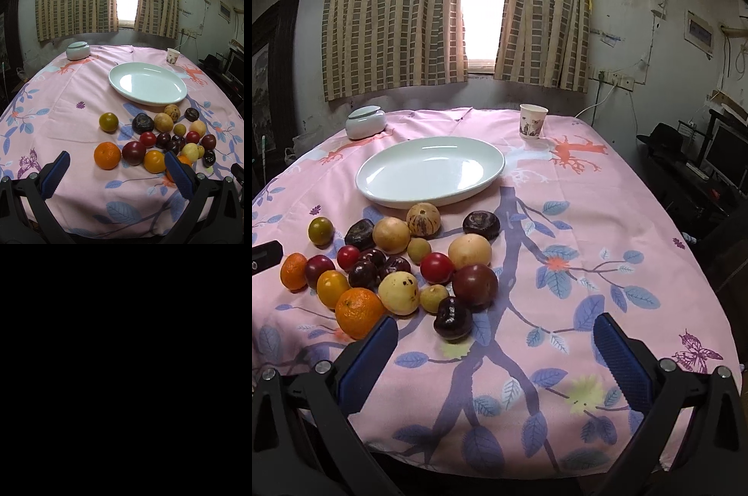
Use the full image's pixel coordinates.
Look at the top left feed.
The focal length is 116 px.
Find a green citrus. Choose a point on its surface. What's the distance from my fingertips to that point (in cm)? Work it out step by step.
Where the fingertips would meet: at (116, 148), depth: about 13.1 cm
Green citrus: at (108, 122), depth: about 22.1 cm
Forward = object depth - fingertip depth = 22.1 - 13.1 = 9.0 cm
Right of the fingertips: about -1.5 cm
Down from the fingertips: about -2.8 cm
Straight-line distance = sqrt(forward^2 + right^2 + down^2) = sqrt(9.0^2 + (-1.5)^2 + (-2.8)^2) = 9.5 cm
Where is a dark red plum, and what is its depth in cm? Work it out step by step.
Location: (134, 152)
Opposite edges: (129, 164), (137, 141)
Apparent size = sqrt((137 - 129)^2 + (164 - 141)^2) = 24 px
Physical size: about 4.0 cm
Depth = focal length * physical size / apparent size = 116 * 4.0 / 24 = 19.3 cm
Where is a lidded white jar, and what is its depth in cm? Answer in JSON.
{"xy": [78, 50], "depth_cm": 50.0}
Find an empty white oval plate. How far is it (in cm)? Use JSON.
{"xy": [148, 85], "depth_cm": 36.0}
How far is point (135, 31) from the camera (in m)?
0.968
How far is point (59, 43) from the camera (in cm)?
102.5
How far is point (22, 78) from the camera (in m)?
0.901
